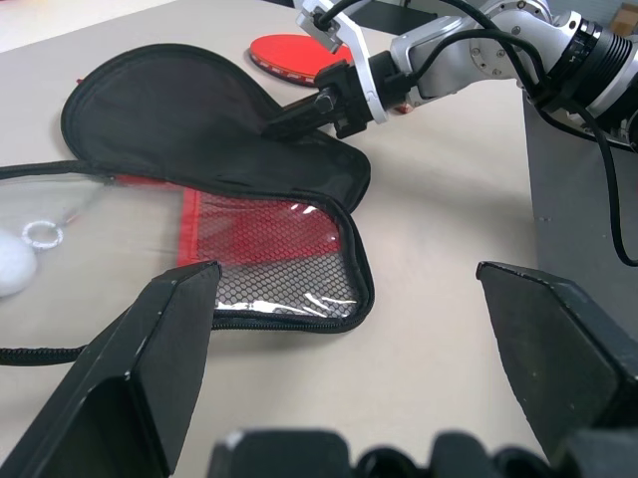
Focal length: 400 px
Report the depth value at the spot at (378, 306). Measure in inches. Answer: The spot at (378, 306) sits about 10.1 in away.
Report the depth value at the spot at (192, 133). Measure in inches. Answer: The spot at (192, 133) sits about 13.8 in away.
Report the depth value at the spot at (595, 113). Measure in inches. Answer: The spot at (595, 113) sits about 11.4 in away.
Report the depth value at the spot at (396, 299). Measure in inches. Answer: The spot at (396, 299) sits about 10.4 in away.
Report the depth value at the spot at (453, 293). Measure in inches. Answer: The spot at (453, 293) sits about 10.8 in away.
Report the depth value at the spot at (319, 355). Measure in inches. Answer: The spot at (319, 355) sits about 8.9 in away.
